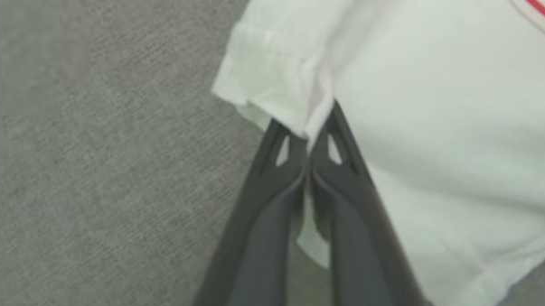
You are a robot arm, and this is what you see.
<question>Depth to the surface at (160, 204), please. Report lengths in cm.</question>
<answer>About 16.8 cm from the camera.</answer>
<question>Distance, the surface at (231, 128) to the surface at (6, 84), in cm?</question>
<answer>Best guess: 10.7 cm.</answer>
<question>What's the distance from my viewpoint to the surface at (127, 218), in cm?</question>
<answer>I'd say 16.9 cm.</answer>
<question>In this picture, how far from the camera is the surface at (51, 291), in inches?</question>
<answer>About 6.7 in from the camera.</answer>
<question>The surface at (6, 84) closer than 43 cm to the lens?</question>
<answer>yes</answer>
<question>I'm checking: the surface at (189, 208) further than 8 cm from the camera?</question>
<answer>yes</answer>
